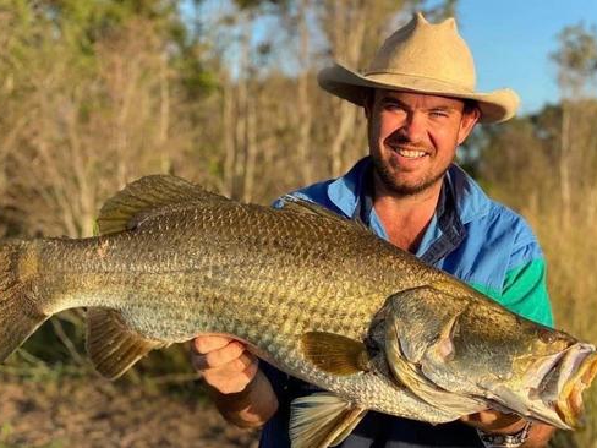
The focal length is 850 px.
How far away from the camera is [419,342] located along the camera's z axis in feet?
7.20

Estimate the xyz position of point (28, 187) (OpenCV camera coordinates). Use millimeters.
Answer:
(-3153, -422, 10033)

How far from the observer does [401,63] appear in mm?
3072

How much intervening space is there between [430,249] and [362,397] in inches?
29.6

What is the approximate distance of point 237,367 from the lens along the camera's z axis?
8.60ft

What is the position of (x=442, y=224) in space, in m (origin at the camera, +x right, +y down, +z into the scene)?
(0.50, 0.00, 2.92)

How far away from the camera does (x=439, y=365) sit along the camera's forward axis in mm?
2176

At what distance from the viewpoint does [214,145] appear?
14947 millimetres

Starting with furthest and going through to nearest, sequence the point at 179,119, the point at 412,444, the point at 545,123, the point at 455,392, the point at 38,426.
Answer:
the point at 545,123
the point at 179,119
the point at 38,426
the point at 412,444
the point at 455,392

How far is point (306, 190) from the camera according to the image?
326cm

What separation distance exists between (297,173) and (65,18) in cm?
403

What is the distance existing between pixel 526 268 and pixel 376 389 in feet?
2.84

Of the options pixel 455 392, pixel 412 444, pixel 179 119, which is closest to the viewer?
pixel 455 392

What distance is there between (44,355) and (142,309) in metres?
7.54

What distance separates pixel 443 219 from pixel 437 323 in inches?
31.4

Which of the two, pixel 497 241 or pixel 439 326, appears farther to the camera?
pixel 497 241

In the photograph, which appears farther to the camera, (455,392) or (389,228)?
(389,228)

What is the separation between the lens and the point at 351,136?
10166mm

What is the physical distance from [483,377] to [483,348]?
0.24 ft

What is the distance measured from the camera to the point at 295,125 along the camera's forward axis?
13015mm

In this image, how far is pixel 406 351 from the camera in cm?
219

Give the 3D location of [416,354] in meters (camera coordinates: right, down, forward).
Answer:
(0.30, 0.34, 2.19)

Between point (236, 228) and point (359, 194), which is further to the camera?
point (359, 194)
